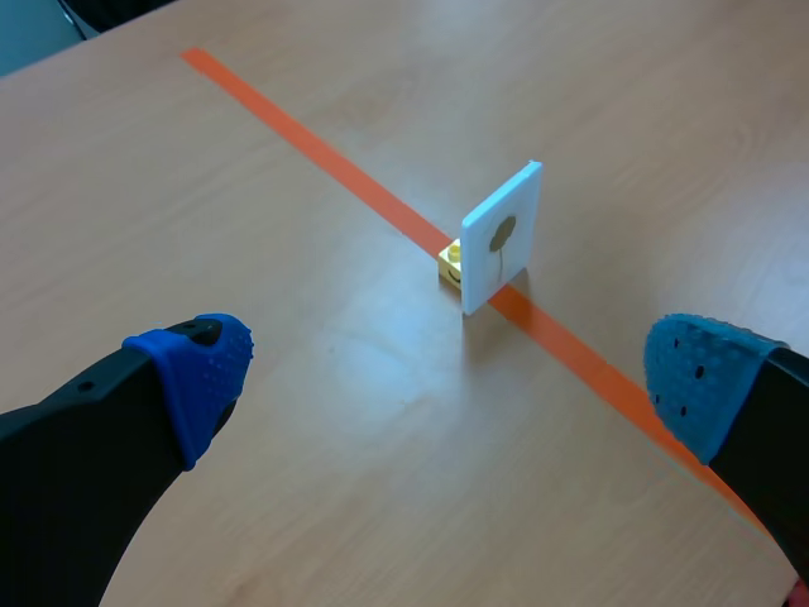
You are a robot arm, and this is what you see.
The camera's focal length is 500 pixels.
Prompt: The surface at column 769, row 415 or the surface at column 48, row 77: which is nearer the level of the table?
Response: The surface at column 48, row 77

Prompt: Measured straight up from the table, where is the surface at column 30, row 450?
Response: 20.2 cm

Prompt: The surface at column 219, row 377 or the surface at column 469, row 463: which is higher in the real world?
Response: The surface at column 219, row 377

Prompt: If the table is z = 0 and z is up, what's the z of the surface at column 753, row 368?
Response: 18.4 cm

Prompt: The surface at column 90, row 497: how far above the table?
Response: 19.0 cm

